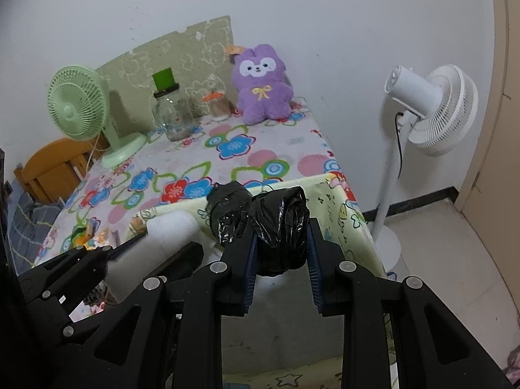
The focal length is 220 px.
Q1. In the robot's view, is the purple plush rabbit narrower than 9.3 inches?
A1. Yes

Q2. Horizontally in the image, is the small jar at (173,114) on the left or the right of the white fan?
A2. left

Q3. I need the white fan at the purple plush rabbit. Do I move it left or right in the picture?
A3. left

